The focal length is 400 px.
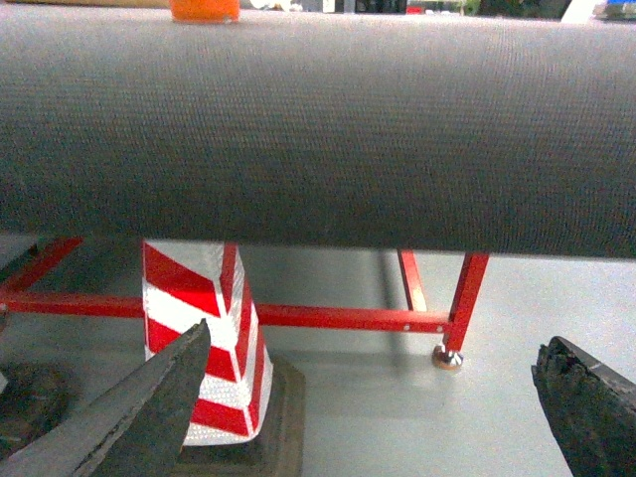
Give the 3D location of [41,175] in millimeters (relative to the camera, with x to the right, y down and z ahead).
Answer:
(-101, -25, 140)

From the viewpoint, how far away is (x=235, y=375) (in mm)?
673

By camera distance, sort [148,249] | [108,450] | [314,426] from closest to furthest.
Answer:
[108,450], [148,249], [314,426]

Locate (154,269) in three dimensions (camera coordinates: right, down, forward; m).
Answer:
(-0.254, 0.035, 0.590)

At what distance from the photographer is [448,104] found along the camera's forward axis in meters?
0.136

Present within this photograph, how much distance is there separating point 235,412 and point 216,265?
0.290 meters

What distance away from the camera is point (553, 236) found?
0.144m

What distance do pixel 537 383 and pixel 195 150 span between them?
128mm

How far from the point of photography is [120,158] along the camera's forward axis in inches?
5.42

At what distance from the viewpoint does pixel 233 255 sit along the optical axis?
669 mm

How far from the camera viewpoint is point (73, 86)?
0.140 m

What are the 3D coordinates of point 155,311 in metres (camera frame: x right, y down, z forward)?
(-0.265, 0.102, 0.619)

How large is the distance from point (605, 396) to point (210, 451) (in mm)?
812

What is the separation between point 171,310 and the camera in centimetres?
61.8

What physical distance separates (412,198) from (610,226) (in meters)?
0.071

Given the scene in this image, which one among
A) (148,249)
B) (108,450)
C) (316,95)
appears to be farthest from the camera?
(148,249)

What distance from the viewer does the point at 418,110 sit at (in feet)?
0.443

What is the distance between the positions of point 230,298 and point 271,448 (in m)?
0.367

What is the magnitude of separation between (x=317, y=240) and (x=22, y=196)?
0.357ft

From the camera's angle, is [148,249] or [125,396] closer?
[125,396]

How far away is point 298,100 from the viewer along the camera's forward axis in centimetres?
13.5

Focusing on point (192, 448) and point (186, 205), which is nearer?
point (186, 205)
